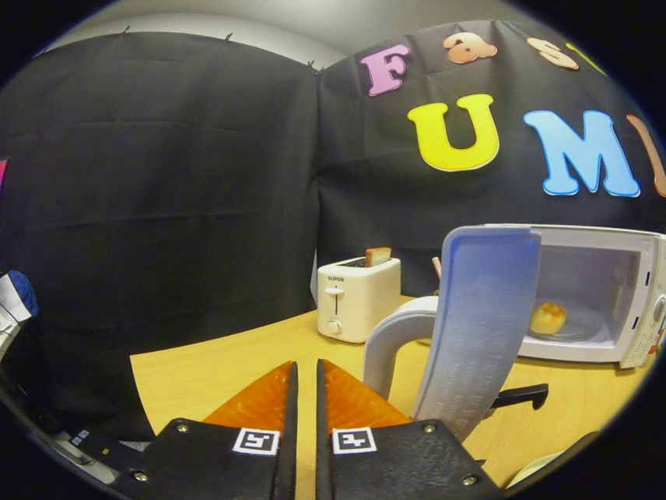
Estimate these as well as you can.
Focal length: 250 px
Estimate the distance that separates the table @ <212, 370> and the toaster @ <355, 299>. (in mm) 291 mm.
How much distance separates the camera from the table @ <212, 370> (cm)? 34.9 cm.
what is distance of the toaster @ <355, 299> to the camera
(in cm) 44.6 cm.
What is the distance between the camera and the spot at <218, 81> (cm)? 72.3 cm.
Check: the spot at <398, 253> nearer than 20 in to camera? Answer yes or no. No.
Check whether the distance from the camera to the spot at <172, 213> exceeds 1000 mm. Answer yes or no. No.
